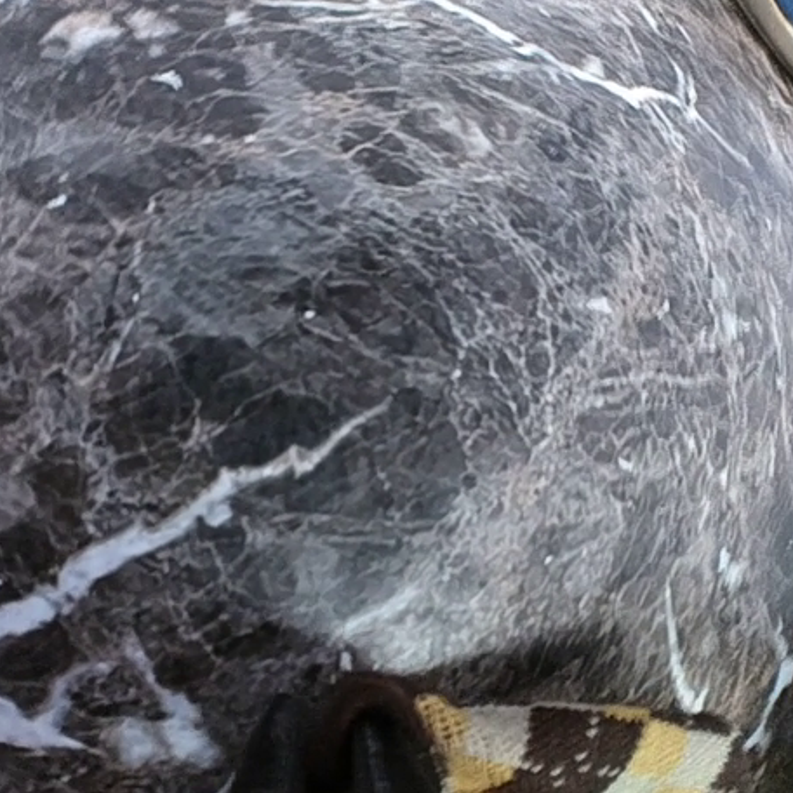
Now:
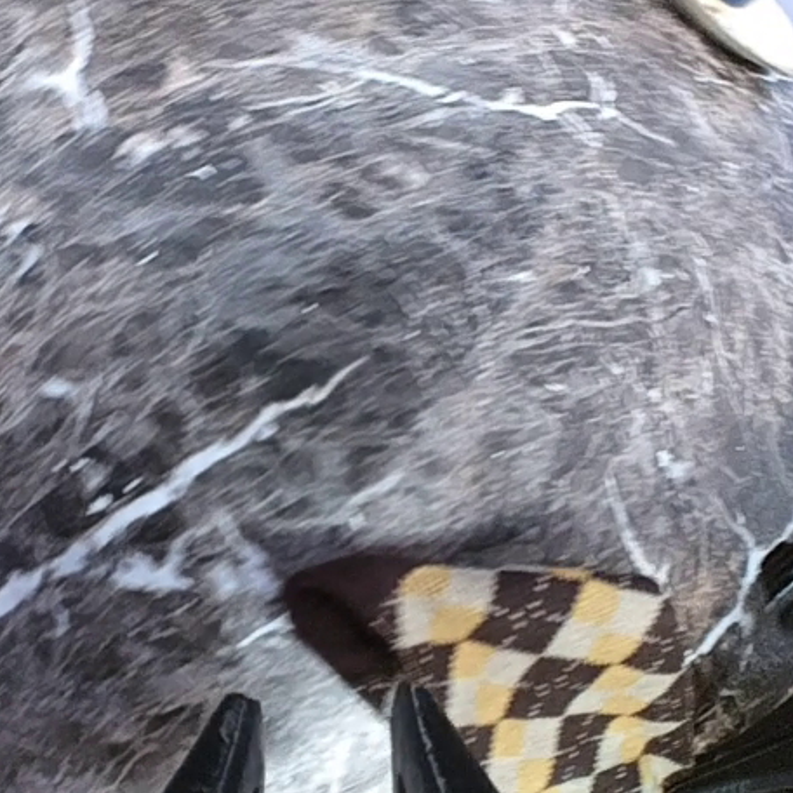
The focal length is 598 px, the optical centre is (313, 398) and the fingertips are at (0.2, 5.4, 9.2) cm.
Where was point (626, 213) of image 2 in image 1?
[709, 238]
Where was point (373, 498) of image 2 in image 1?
[375, 624]
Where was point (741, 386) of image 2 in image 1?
out of view
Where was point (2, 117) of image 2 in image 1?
out of view
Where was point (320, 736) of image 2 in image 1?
out of view
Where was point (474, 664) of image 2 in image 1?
out of view
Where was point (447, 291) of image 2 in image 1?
[508, 312]
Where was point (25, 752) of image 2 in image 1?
out of view
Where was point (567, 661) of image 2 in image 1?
out of view
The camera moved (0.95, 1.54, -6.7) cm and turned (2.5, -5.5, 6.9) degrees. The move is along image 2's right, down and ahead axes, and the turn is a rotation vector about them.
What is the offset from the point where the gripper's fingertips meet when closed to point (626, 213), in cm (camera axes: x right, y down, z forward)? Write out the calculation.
In image 1: (709, 238)
Lens distortion: too large to triangulate
Estimated depth: about 22.4 cm
Right of the camera: about 13.4 cm
Down from the camera: about -7.9 cm
From the fingertips = (right, down, depth) - fingertips = (13.4, -7.9, 22.4) - (0.2, 5.4, 9.2) = (13.2, -13.3, 13.2) cm
Between the fingers? no
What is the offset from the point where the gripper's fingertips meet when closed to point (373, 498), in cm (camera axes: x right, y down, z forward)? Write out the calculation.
In image 1: (375, 624)
Lens distortion: small
Corrected for the turn = (375, 624) rotated by (-2.5, 5.5, -6.9) degrees = (465, 645)
Parallax in y = 645 - 498 = 147 px
Pixels from centre = 645 - 398 = 247 px
Depth = (focal length * move down - pixels from centre * move ahead) / parallax = (598 * 1.54 - 247 * (-6.7)) / 147 = (920.92 - (-1654.9)) / 147 = 2575.82 / 147 = 17.5 cm
Right of the camera = (x - centre x) * depth / focal length = (373 - 313) * 17.5 / 598 = 1.8 cm
Down from the camera = (y - centre y) * depth / focal length = (498 - 398) * 17.5 / 598 = 2.9 cm
From the fingertips = (right, down, depth) - fingertips = (1.8, 2.9, 17.5) - (0.2, 5.4, 9.2) = (1.6, -2.5, 8.3) cm
Between the fingers? no
